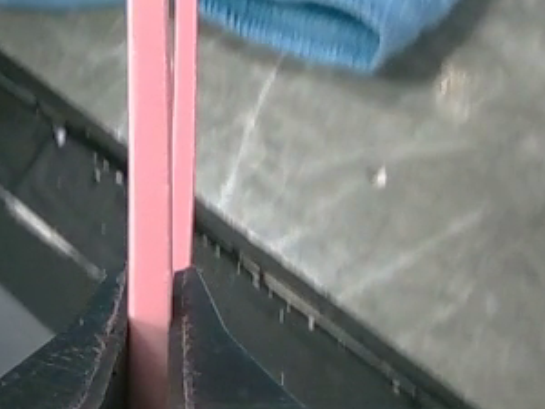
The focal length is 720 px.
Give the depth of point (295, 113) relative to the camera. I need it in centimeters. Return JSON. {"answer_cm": 43.9}
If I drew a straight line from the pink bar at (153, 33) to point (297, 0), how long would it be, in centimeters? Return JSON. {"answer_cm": 30.2}
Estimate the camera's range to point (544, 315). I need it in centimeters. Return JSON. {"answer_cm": 38.7}
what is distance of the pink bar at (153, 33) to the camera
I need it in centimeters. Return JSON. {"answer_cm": 11.9}
